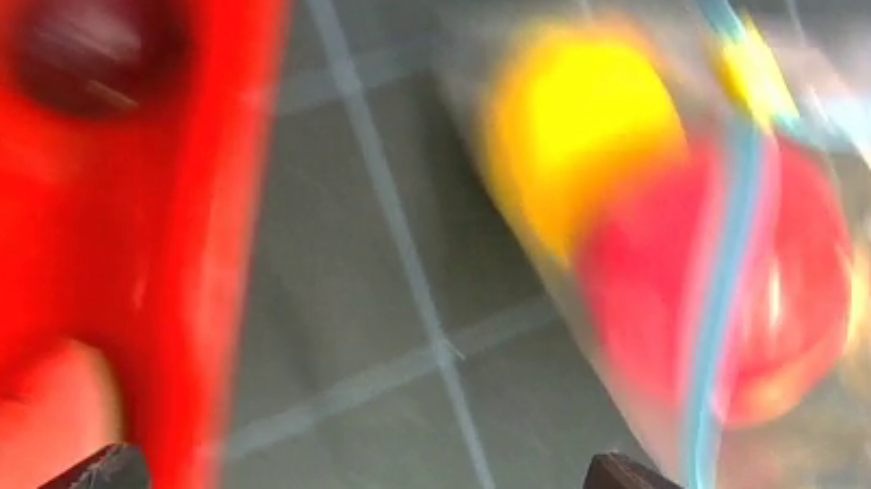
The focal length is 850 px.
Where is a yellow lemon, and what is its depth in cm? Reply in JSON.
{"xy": [579, 111], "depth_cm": 26.8}
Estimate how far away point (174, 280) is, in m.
0.241
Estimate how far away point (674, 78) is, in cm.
26.4
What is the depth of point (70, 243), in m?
0.280
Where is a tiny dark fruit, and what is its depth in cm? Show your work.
Location: (96, 33)
Edge pixels: (18, 9), (172, 60)
Size in the image = sqrt((172 - 18)^2 + (60 - 9)^2) = 162 px
Physical size ≈ 4.7 cm
Depth = focal length * physical size / size in the image = 850 * 4.7 / 162 = 24.7 cm
